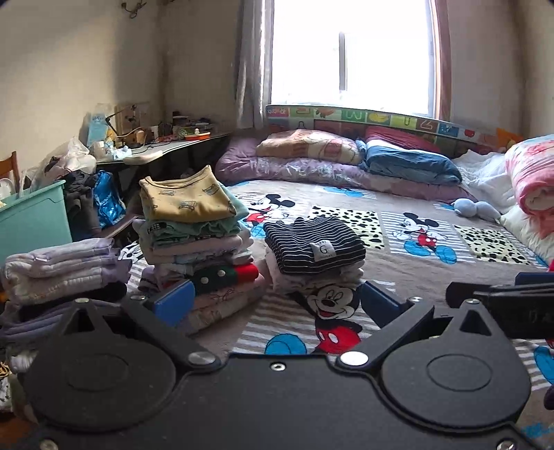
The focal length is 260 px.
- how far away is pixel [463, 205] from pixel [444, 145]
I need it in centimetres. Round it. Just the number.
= 71
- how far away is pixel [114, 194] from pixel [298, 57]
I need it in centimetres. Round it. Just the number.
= 148
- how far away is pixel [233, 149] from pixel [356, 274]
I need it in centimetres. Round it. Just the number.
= 128
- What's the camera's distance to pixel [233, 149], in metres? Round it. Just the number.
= 1.60
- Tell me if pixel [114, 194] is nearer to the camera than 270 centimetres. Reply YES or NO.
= YES.
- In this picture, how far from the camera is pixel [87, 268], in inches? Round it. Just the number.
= 12
